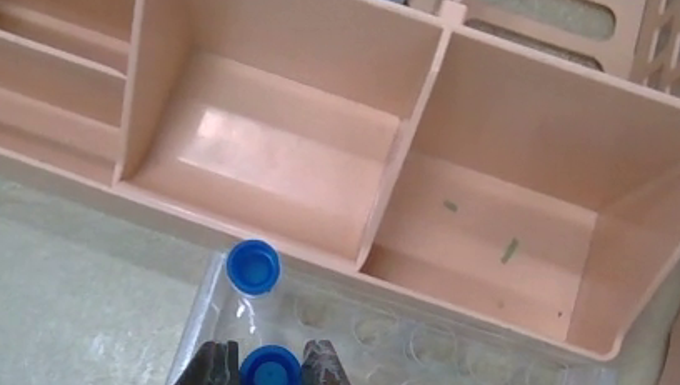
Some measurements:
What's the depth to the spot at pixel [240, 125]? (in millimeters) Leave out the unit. 243
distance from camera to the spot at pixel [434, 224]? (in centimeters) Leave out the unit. 26.4
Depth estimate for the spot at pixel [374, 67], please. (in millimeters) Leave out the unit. 220
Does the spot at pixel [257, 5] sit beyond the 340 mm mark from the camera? no
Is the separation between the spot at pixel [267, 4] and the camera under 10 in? yes
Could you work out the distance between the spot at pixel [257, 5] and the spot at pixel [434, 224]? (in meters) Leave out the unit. 0.103
